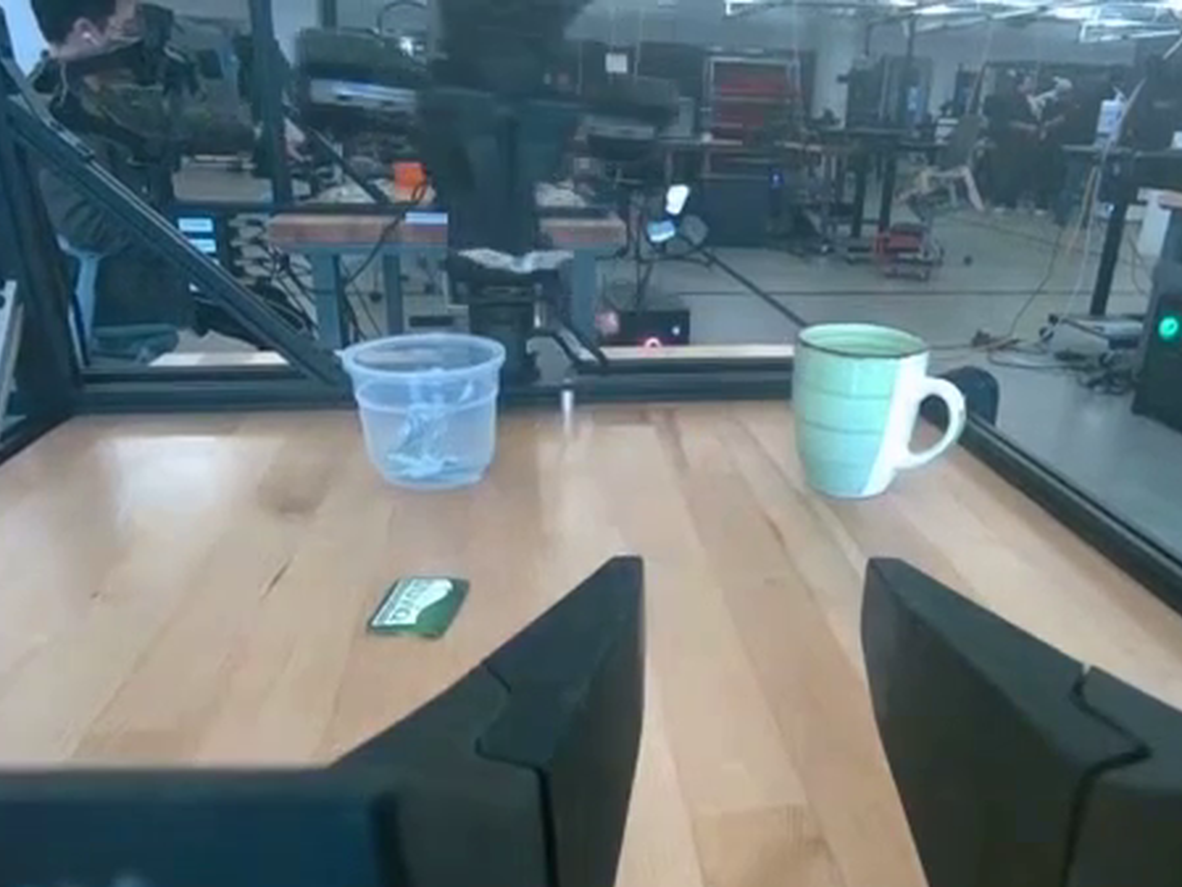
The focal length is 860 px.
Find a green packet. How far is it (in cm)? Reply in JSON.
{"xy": [425, 596], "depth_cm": 45.5}
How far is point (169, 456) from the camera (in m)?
0.62
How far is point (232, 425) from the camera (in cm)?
69.4
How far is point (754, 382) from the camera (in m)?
0.80
